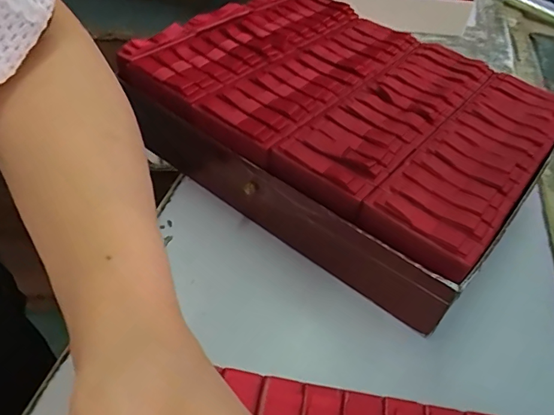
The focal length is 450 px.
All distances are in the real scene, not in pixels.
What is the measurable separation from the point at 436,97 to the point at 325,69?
0.378 ft

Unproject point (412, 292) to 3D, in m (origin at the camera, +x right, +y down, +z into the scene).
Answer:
(0.105, 0.066, 0.344)

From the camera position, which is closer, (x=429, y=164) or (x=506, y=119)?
(x=429, y=164)

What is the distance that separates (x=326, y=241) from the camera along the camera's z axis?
385 millimetres

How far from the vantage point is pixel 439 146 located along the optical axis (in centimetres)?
38.6

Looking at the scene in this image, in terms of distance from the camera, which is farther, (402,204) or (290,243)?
(290,243)

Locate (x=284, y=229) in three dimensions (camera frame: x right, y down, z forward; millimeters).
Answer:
(7, 21, 417)

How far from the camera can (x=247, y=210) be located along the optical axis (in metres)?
0.44

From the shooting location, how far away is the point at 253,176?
0.40 meters

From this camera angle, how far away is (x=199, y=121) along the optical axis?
407mm

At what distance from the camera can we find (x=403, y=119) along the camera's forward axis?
41.3 centimetres

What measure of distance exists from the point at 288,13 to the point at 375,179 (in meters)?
0.29

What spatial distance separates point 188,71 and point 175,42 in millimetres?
55

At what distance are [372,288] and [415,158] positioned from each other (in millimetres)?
116

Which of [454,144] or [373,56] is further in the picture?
[373,56]

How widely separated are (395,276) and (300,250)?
0.10 meters

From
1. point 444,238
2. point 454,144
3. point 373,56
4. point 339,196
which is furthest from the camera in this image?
point 373,56

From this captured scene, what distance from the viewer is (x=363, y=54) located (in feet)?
1.63

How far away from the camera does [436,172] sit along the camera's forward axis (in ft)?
1.17

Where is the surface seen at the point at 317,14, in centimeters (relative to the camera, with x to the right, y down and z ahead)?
(5.0, -23.8, 55.6)

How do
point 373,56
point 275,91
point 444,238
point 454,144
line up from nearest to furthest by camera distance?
1. point 444,238
2. point 454,144
3. point 275,91
4. point 373,56

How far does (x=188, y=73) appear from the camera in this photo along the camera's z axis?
0.44 m

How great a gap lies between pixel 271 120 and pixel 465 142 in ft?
0.56
